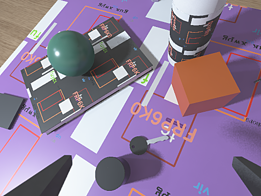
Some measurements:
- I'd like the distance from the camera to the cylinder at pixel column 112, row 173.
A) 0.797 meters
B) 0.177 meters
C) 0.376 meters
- B
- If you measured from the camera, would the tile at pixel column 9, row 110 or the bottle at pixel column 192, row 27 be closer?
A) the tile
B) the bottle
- B
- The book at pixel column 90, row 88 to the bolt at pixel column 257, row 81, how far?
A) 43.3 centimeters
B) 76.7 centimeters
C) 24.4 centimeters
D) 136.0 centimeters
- C
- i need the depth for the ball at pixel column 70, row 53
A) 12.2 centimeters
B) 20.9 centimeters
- B
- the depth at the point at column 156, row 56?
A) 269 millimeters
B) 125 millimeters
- A
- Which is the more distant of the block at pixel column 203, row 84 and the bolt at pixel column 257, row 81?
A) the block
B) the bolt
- B
